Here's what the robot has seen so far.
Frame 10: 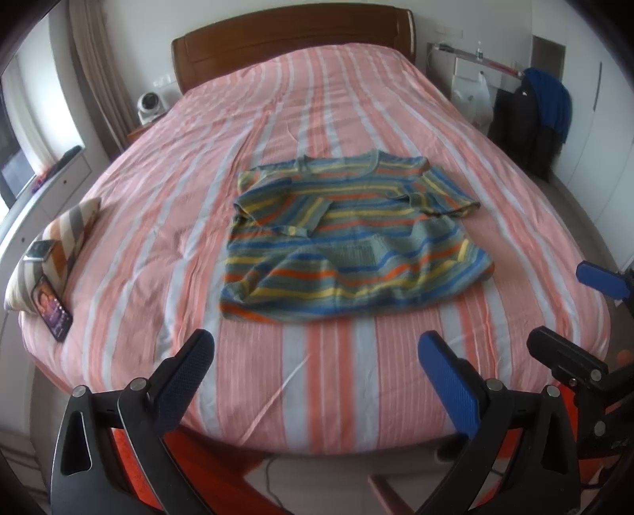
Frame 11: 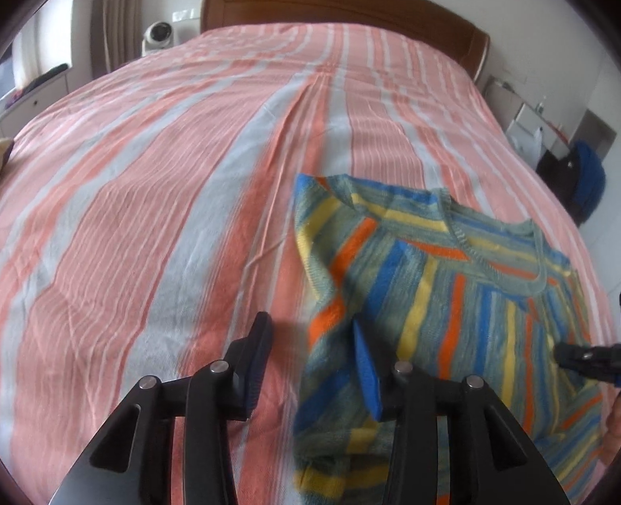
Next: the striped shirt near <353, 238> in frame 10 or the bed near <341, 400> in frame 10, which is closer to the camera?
the bed
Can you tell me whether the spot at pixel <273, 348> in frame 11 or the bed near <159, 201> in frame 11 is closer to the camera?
The spot at pixel <273, 348> in frame 11 is the nearer one.
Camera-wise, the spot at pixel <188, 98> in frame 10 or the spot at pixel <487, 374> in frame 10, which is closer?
That's the spot at pixel <487, 374> in frame 10.
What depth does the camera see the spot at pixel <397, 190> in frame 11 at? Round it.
Somewhere near 8 inches.
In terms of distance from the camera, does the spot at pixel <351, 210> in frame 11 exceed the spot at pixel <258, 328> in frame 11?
Yes.
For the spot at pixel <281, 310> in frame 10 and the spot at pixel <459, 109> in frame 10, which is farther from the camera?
the spot at pixel <459, 109> in frame 10
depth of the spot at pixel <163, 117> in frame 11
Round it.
Around 8 inches.
